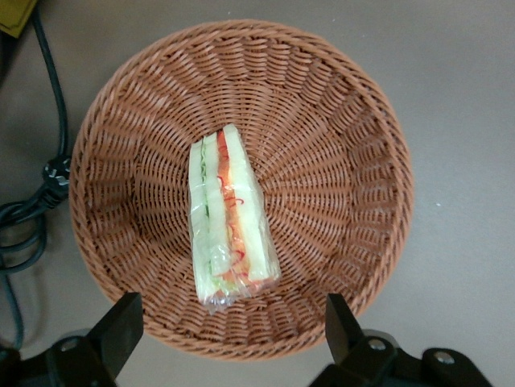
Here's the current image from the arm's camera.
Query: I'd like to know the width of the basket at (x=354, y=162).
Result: About 11.4 in
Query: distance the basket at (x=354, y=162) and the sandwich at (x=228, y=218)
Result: About 5.7 in
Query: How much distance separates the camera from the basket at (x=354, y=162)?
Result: About 11.8 in
